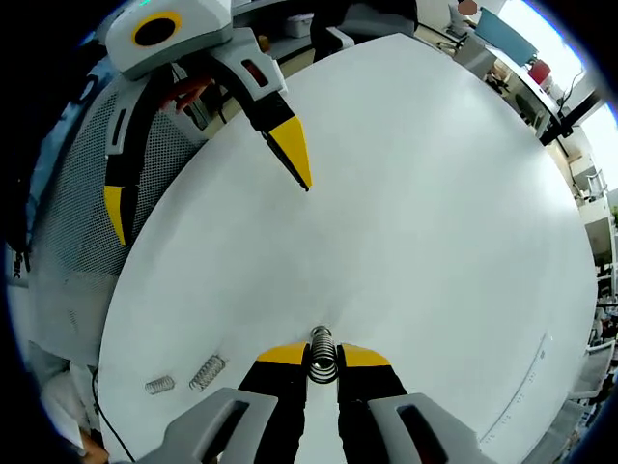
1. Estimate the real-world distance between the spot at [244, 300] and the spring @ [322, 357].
9.7 cm
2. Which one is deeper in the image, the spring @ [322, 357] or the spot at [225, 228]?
the spot at [225, 228]
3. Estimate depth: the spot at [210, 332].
15.7 cm
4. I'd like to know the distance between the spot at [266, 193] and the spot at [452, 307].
21.0 cm
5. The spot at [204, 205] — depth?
17.8 cm
